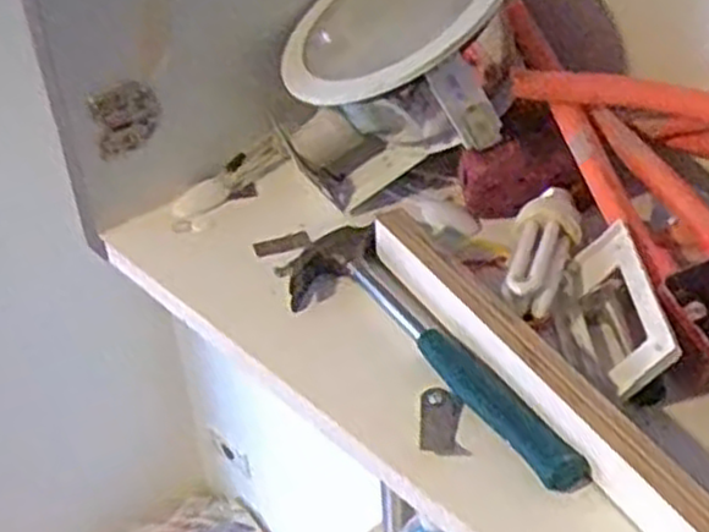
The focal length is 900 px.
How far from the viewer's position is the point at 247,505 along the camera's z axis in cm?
189.9

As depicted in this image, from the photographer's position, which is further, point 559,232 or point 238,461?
point 238,461

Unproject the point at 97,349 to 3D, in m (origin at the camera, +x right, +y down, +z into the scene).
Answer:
(-0.447, 0.143, 1.625)

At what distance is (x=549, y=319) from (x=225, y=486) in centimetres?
142.3

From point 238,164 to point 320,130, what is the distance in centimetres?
7.8

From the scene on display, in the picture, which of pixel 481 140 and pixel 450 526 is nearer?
pixel 450 526

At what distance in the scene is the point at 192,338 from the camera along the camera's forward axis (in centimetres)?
162.4

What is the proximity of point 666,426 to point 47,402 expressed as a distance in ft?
4.585

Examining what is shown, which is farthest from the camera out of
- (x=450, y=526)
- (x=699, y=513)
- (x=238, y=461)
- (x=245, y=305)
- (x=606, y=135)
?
(x=238, y=461)

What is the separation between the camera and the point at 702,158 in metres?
0.645

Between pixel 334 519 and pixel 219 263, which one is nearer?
pixel 219 263

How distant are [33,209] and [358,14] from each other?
2.746ft

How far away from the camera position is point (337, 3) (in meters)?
0.687

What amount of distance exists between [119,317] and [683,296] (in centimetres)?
118.5

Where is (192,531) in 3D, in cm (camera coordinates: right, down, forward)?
(-32.5, 53.6, 188.9)

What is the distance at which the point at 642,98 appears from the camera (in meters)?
0.625

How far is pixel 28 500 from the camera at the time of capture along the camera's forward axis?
5.844 ft

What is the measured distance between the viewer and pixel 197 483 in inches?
73.43

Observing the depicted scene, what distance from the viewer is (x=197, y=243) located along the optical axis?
0.694 m

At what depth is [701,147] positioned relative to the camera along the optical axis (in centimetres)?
64.1

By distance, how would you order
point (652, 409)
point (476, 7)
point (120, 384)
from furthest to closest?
point (120, 384) → point (476, 7) → point (652, 409)

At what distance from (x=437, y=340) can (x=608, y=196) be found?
0.520 ft

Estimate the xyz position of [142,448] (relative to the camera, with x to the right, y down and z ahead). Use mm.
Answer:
(-403, 346, 1783)
